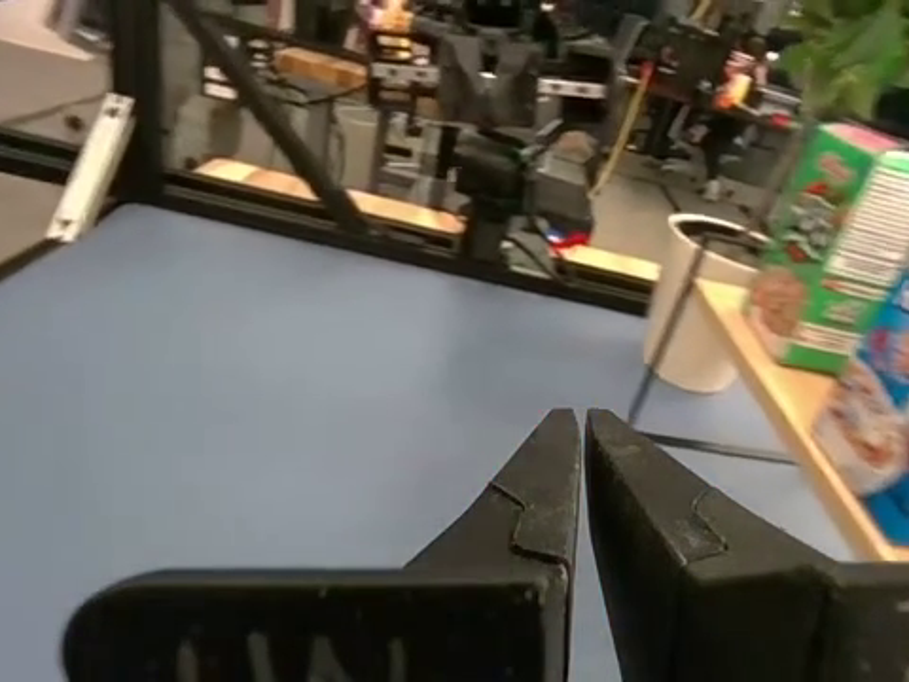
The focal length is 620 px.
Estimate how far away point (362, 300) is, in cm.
60.4
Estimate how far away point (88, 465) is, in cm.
35.4
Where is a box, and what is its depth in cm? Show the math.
Position in the image: (868, 188)
Edge pixels: (770, 353), (894, 140)
Size in the image = √((894 − 770)² + (353 − 140)²) = 246 px
Physical size ≈ 12.7 cm
Distance = focal length × physical size / size in the image = 620 × 12.7 / 246 = 32.0 cm
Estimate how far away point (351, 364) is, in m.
0.51
